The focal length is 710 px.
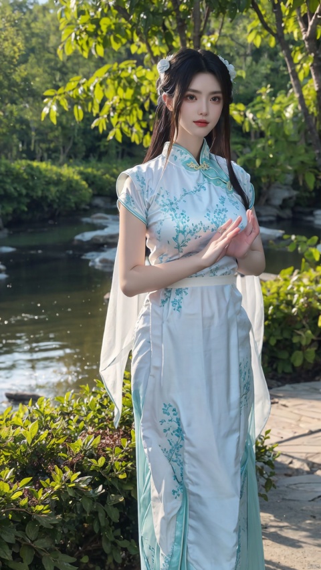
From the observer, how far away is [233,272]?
2.19 metres

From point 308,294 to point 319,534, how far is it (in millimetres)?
2906

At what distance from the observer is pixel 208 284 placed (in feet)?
6.91

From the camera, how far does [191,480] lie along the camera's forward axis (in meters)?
2.03

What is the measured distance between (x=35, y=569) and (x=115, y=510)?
0.33 metres

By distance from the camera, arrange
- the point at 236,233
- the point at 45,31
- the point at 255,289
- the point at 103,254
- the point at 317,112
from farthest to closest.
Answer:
1. the point at 45,31
2. the point at 103,254
3. the point at 317,112
4. the point at 255,289
5. the point at 236,233

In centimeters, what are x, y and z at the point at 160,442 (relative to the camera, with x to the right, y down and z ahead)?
(0, 46, 206)

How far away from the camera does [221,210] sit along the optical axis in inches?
83.8

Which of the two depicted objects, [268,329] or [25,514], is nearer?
[25,514]

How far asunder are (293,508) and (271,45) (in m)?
3.62

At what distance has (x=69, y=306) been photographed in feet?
33.0

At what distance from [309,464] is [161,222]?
221cm

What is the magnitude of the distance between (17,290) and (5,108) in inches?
500

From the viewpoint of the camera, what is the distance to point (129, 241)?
206cm

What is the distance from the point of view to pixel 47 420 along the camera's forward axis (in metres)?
2.83

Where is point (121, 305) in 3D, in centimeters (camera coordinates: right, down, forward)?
(-13, 7, 235)

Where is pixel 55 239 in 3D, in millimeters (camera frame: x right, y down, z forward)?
(-2509, -1090, 17094)

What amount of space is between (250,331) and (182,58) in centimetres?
95

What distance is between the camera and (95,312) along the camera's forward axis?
9.66m

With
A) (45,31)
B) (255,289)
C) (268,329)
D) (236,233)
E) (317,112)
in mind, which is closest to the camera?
(236,233)

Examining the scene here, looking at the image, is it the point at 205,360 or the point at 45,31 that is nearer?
the point at 205,360

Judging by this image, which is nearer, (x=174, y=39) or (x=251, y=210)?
(x=251, y=210)

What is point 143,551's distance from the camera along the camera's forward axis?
2.17m
